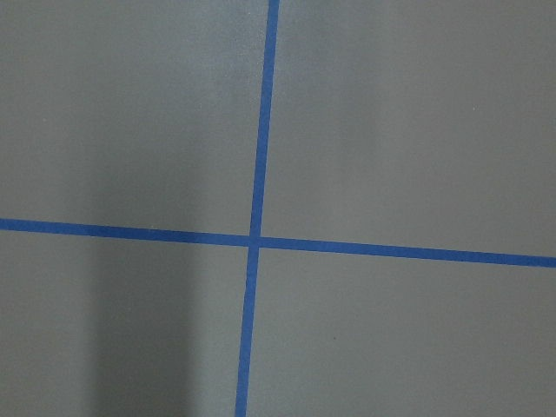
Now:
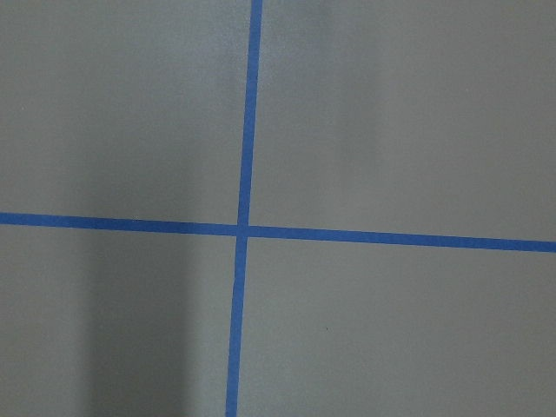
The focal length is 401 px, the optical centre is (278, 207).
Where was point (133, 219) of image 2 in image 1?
[148, 228]
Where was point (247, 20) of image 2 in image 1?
[262, 38]
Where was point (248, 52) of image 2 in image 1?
[263, 69]
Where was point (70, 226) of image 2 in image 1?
[87, 234]
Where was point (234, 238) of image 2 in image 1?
[246, 249]
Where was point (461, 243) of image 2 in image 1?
[465, 257]
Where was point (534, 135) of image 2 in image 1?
[536, 154]
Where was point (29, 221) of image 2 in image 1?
[47, 228]
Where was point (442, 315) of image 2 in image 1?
[446, 327]
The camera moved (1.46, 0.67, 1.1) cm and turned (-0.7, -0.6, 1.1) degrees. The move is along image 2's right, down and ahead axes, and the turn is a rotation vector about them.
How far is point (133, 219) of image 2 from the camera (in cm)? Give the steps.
Same point in image 1: (148, 228)
Lens distortion: small
With the camera's turn undone = (148, 228) rotated by (0.7, 0.6, -1.1) degrees = (153, 225)
Shift in x = 153 - 133 = 20 px
Pixels from centre = 153 - 278 = -125 px
Depth = (focal length · move right - pixels from centre · move ahead) / shift = (401 · 1.46 - (-125) · 1.1) / 20 = (585.46 - (-137.5)) / 20 = 722.96 / 20 = 36.1 cm
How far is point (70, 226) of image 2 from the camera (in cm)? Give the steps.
Same point in image 1: (87, 234)
Lens distortion: small
With the camera's turn undone = (87, 234) rotated by (0.7, 0.6, -1.1) degrees = (93, 233)
Shift in x = 93 - 70 = 23 px
Pixels from centre = 93 - 278 = -185 px
Depth = (focal length · move right - pixels from centre · move ahead) / shift = (401 · 1.46 - (-185) · 1.1) / 23 = (585.46 - (-203.5)) / 23 = 788.96 / 23 = 34.3 cm
